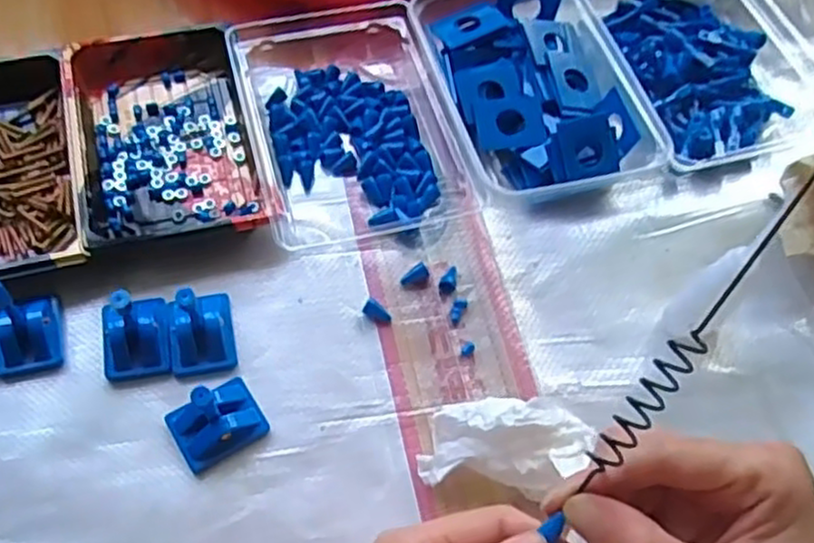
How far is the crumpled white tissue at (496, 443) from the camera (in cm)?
34.5
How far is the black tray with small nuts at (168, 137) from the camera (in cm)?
44.1
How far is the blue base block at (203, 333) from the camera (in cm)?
37.4
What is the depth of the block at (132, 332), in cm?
37.1
